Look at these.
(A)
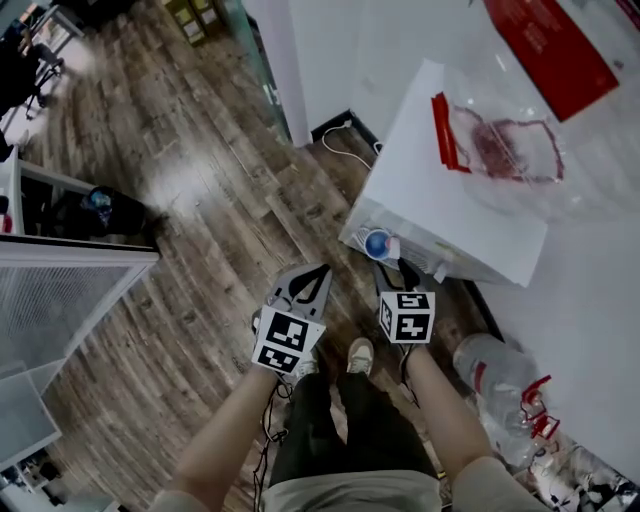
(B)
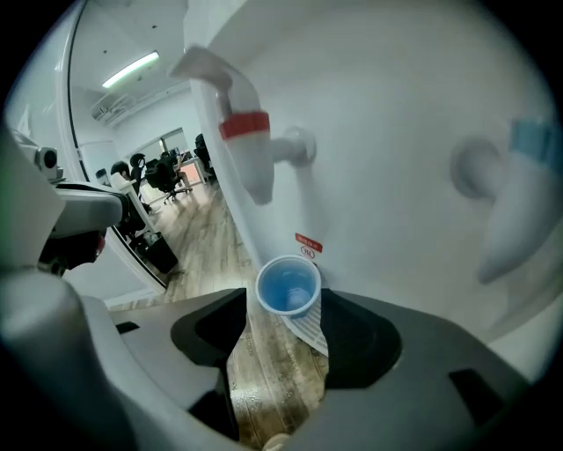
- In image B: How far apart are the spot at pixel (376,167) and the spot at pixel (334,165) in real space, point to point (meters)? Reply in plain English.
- The spot at pixel (376,167) and the spot at pixel (334,165) sit about 0.027 meters from each other.
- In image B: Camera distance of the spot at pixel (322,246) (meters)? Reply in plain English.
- Judging by eye, the spot at pixel (322,246) is 0.130 meters from the camera.
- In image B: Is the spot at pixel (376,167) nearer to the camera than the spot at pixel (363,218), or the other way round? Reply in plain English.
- Of the spot at pixel (363,218) and the spot at pixel (376,167), the lower depth value goes to the spot at pixel (376,167).
